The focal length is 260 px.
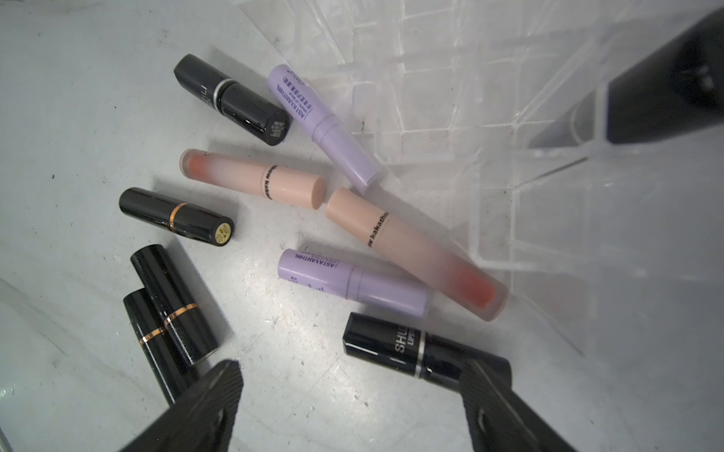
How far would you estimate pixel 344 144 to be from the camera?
0.14m

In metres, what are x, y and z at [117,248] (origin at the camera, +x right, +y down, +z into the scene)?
(-0.190, 0.017, 0.194)

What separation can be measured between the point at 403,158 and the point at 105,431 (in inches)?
11.89

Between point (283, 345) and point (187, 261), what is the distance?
0.09 metres

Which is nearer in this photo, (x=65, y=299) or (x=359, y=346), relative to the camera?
(x=359, y=346)

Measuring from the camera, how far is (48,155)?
21.2 centimetres

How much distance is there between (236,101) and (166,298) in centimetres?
12.4

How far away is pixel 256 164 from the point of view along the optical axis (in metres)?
0.15

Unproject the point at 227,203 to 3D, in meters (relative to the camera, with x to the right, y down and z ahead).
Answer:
(-0.090, -0.014, 0.170)

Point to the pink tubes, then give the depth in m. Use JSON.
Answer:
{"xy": [266, 182], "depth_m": 0.143}

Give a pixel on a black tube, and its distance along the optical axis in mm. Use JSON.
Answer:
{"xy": [408, 347], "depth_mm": 127}

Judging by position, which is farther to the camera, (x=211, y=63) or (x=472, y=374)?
(x=211, y=63)

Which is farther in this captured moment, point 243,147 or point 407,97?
point 243,147

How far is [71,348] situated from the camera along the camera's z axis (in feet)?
0.69

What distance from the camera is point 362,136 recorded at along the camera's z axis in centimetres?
14.7

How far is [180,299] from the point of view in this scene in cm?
16.5

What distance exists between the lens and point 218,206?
171 mm

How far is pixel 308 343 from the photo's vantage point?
6.17 inches

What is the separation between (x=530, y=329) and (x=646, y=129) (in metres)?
0.09
